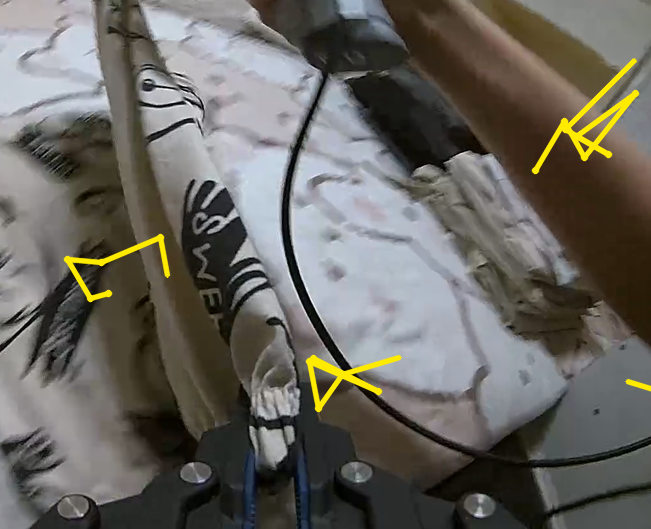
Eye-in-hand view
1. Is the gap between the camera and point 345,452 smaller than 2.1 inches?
No
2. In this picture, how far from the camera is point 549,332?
The camera is 21.3 inches from point 549,332.
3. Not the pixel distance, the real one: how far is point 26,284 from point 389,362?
I'd say 10.6 inches.
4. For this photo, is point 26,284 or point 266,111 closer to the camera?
Point 26,284 is closer to the camera.
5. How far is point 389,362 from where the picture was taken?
Around 12.3 inches.
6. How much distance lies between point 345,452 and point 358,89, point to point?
roughly 32.5 inches
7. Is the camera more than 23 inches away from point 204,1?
Yes
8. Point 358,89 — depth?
Its depth is about 31.3 inches.
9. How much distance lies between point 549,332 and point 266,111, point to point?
Roughly 21.3 inches.
